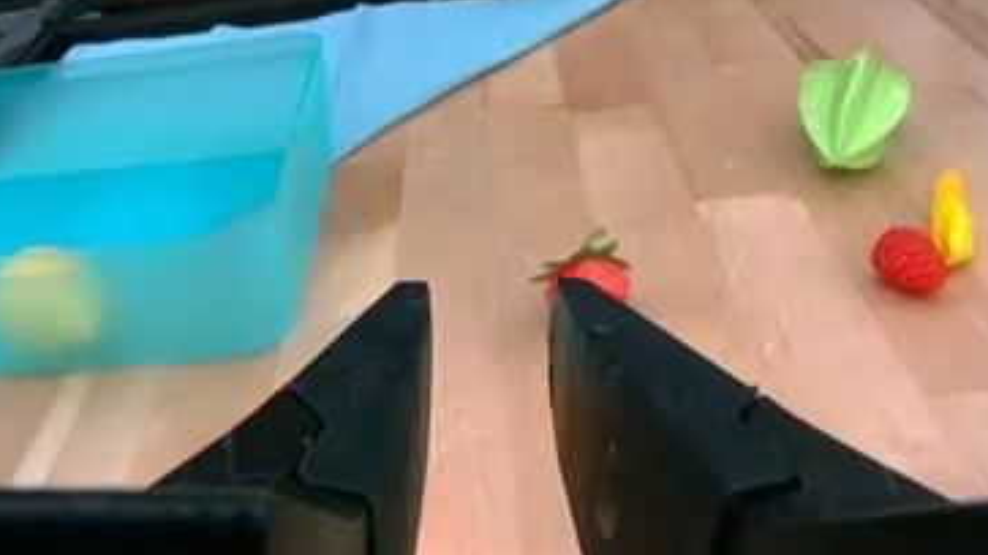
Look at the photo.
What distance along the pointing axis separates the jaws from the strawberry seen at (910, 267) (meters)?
0.202m.

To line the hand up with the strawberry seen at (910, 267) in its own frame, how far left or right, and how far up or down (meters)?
0.176m to the right, 0.093m down.

